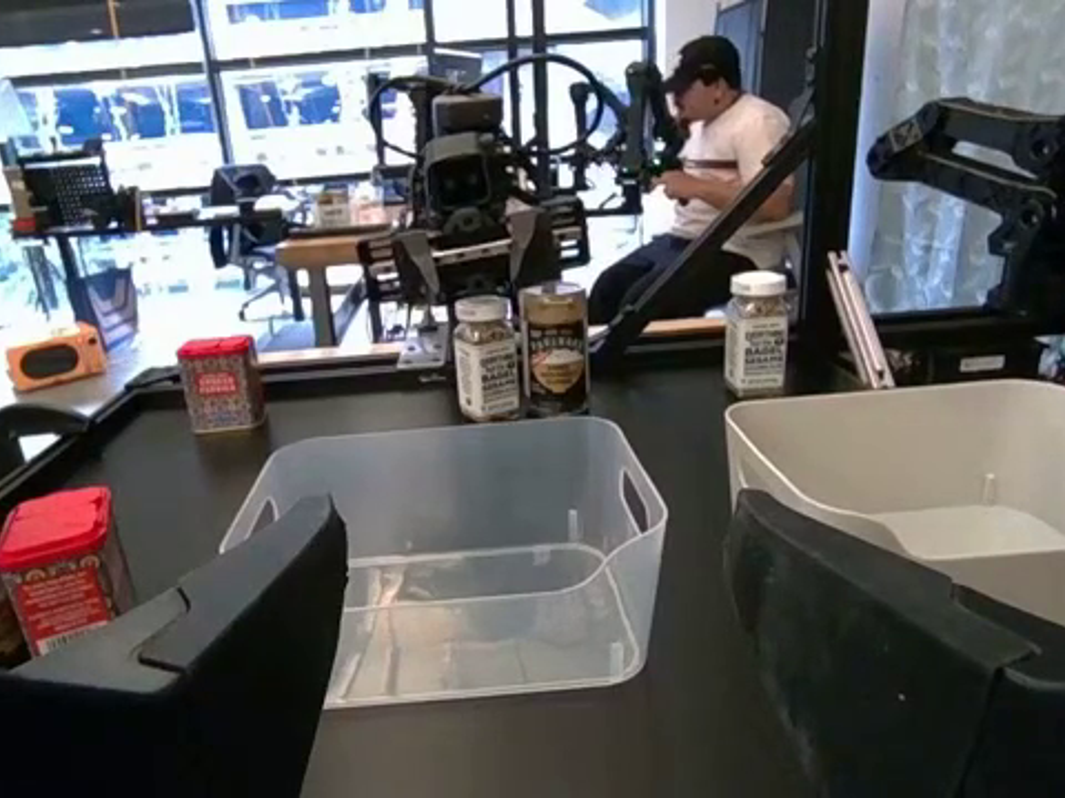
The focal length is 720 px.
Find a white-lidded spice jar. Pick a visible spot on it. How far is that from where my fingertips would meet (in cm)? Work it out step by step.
Where the fingertips would meet: pixel (534, 537), depth ≈ 11.0 cm
White-lidded spice jar: pixel (755, 357), depth ≈ 66.4 cm
Forward = object depth − fingertip depth = 66.4 − 11.0 = 55.4 cm
Right of the fingertips ≈ 25.6 cm
Down from the fingertips ≈ -6.9 cm
Distance = √(forward² + right² + down²) = √(55.4² + 25.6² + (-6.9)²) = 61.4 cm
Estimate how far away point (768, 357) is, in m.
0.66
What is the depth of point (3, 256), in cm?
334.6
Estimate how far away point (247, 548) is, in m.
0.08
